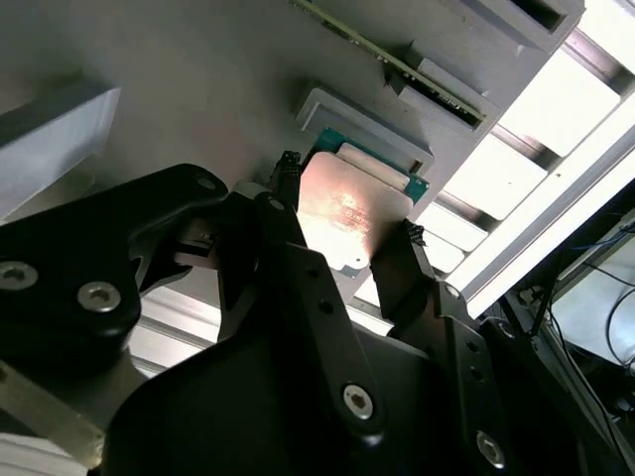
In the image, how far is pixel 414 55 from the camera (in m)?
0.147

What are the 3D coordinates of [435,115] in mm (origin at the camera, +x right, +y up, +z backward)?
(43, 43, -141)

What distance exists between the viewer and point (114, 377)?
64mm

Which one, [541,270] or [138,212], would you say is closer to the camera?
[138,212]

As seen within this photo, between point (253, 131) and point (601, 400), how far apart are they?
6.554 ft

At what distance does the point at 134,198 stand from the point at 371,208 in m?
0.083

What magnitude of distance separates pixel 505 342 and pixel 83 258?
0.100 meters

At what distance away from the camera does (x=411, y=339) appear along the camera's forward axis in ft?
0.364

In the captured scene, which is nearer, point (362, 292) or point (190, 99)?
point (190, 99)

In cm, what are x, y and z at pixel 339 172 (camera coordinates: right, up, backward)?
(0.8, 2.2, -13.6)

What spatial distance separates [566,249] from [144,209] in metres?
1.157

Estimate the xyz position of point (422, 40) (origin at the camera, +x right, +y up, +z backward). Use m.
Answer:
(0.040, 0.074, -0.147)

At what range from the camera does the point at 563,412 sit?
8.5 centimetres

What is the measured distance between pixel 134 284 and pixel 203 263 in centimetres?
4.1

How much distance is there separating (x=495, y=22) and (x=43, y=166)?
6.36 inches

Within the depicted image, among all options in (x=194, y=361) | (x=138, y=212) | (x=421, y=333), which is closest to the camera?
(x=194, y=361)

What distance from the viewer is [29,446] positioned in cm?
32.7

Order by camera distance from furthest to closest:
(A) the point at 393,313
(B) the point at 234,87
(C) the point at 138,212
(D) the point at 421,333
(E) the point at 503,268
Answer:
(E) the point at 503,268 → (B) the point at 234,87 → (A) the point at 393,313 → (D) the point at 421,333 → (C) the point at 138,212

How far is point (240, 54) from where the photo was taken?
0.151 m

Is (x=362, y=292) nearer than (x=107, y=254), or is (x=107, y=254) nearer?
(x=107, y=254)

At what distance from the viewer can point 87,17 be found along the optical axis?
0.145 meters

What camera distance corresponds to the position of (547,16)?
0.405 feet

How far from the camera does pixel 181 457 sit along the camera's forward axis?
5.1 centimetres
